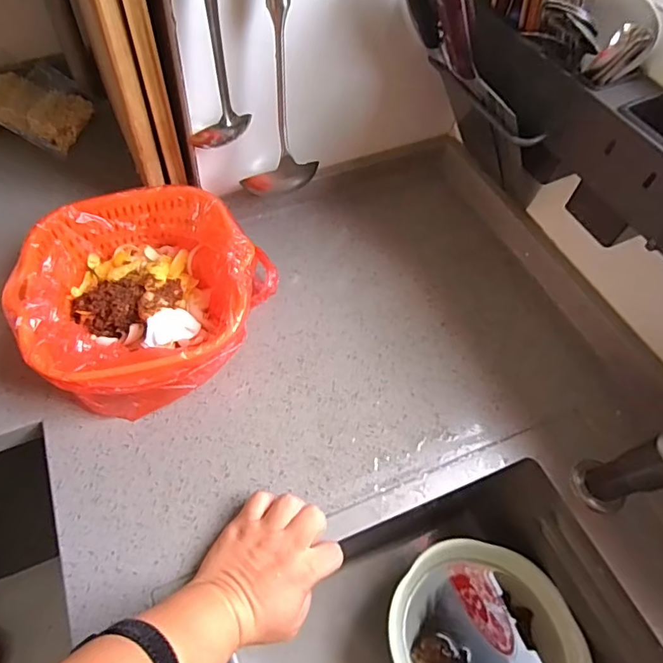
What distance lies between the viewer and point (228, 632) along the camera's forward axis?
1.290 ft

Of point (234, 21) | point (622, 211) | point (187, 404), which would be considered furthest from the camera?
point (187, 404)

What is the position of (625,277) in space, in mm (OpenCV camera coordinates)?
(302, -61, 581)

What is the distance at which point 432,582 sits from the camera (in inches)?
25.12

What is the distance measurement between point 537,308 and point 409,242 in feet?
0.551

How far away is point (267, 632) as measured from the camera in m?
0.422

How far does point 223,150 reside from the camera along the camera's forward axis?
549mm

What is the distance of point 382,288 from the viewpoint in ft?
2.043

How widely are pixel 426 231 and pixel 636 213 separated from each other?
0.269m

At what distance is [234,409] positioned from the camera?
526 mm

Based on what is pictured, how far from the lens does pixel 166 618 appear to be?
13.62 inches

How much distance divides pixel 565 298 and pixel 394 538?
0.353m

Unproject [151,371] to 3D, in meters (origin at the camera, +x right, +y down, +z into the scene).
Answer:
(-0.173, 0.037, 0.465)

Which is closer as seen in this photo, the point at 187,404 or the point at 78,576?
the point at 78,576

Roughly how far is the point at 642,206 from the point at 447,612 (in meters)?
0.469

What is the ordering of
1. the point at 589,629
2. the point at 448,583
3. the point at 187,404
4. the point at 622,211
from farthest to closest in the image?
the point at 448,583 → the point at 589,629 → the point at 187,404 → the point at 622,211

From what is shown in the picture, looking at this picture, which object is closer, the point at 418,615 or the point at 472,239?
the point at 418,615

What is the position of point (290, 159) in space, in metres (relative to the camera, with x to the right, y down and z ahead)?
(-0.046, -0.187, 0.525)

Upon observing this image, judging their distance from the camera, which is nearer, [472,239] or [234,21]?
[234,21]

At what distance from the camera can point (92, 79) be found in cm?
69.3

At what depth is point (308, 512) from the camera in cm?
45.5

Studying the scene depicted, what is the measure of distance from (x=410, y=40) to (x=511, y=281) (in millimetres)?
308

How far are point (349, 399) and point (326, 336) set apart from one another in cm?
7.7
